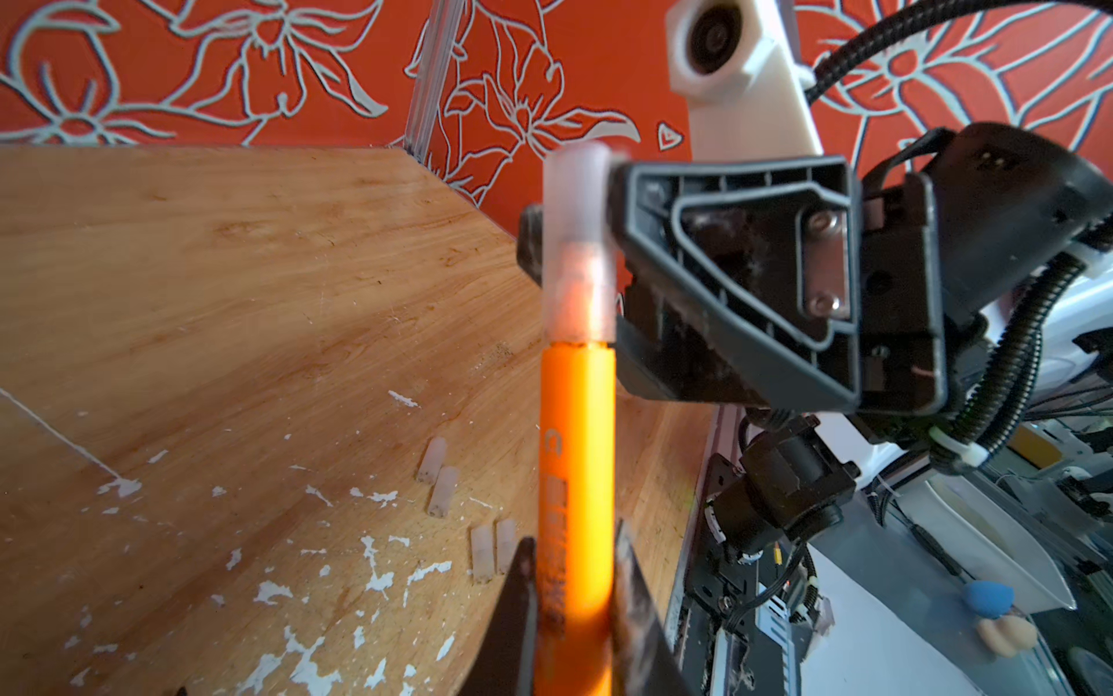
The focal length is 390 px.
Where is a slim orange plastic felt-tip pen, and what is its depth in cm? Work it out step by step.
Location: (577, 615)
Opposite edges: (540, 418), (614, 420)
Span in the image = √((614 − 540)² + (420 − 418)²) = 74 px
Physical span ≈ 1.4 cm
Depth = focal length × physical span / span in the image = 390 × 1.4 / 74 = 7.4 cm
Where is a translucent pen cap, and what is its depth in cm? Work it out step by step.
Location: (570, 303)
Opposite edges: (579, 143), (579, 343)
Span in the image = 343 − 143 = 200 px
Physical span ≈ 3.5 cm
Depth = focal length × physical span / span in the image = 390 × 3.5 / 200 = 6.8 cm
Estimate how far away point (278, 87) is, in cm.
54.5
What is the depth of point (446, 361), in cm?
42.2
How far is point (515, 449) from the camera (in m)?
0.382
